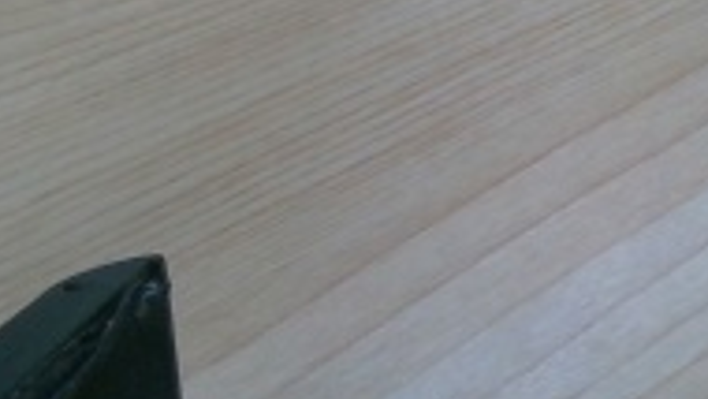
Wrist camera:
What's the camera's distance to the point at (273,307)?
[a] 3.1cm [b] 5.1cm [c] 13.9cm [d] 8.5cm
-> c
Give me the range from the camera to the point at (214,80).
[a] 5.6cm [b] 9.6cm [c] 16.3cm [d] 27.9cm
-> c
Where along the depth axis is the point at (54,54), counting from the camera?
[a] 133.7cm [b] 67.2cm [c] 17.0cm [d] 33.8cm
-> c
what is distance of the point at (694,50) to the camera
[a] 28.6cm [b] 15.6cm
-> b
